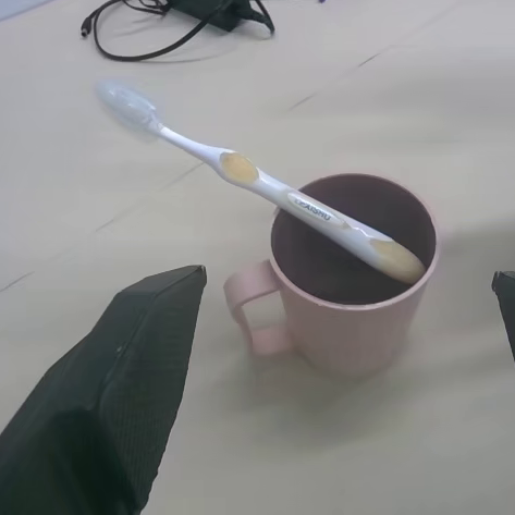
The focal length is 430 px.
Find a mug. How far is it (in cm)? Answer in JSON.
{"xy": [350, 314], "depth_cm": 19.7}
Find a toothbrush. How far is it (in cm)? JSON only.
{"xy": [379, 250], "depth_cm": 20.6}
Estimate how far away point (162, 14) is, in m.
0.514
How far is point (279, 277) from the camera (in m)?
0.210
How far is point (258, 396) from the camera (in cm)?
25.6
